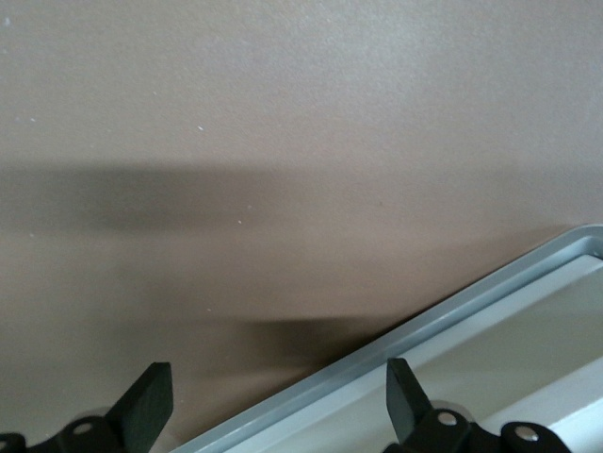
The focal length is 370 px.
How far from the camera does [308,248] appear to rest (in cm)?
18.1

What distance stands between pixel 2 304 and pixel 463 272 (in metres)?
0.231

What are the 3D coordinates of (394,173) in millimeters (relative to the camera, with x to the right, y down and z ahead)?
(43, -27, 173)

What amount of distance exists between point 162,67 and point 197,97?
0.018m

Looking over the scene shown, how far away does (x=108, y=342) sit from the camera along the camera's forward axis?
7.37 inches

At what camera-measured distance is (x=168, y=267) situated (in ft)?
0.581

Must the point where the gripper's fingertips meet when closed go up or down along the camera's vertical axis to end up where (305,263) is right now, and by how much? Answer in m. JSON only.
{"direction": "up", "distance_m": 0.046}

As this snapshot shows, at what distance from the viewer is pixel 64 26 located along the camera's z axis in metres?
0.141

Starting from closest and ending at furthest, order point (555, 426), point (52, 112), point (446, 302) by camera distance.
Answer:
point (555, 426), point (52, 112), point (446, 302)

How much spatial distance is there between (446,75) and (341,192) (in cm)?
6.9

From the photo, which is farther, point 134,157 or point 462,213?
point 462,213

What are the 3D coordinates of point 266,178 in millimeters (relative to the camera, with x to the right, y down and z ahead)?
(-18, -24, 168)

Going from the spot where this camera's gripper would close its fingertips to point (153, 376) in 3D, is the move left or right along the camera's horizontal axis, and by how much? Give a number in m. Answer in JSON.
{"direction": "left", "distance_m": 0.046}

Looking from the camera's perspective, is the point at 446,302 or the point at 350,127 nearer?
the point at 350,127

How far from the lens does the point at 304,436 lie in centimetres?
17.9

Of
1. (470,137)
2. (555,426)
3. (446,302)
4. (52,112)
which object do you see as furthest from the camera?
(446,302)

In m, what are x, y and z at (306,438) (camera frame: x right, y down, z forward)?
(0.001, 0.102, 0.178)

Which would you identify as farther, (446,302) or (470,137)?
(446,302)

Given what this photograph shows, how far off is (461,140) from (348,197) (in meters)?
0.059

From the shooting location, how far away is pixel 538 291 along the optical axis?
178 mm

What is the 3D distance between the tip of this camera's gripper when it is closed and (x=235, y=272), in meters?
0.051

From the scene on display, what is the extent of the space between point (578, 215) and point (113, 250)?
23.6cm

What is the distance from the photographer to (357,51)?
15.4 centimetres

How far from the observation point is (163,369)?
0.143 m

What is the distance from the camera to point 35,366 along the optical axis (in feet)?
0.615

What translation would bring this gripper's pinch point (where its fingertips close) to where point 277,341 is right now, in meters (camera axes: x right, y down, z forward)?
(-0.004, -0.003, 0.031)
